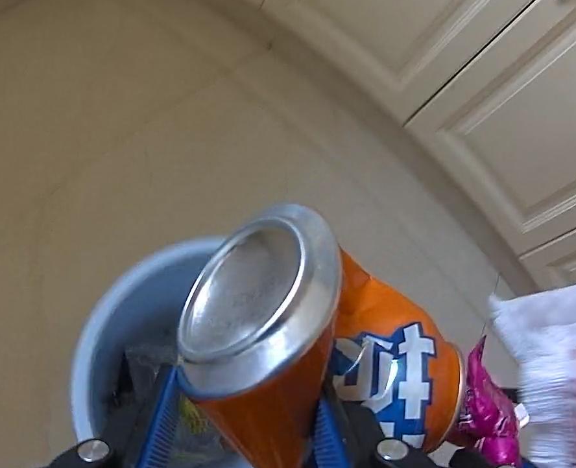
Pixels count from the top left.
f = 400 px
The depth of the crushed orange can near (302, 360) is 9.3 cm.
When the magenta wrapper near (487, 411) and point (368, 199) are compared by distance to the camera, the closer is the magenta wrapper near (487, 411).
In the comparison between point (113, 2) and point (403, 408), the closer to the camera is point (403, 408).
Of point (307, 9) and point (350, 408), the one sitting further away is point (307, 9).
Looking through the camera, point (369, 159) is about 84.0 cm away.
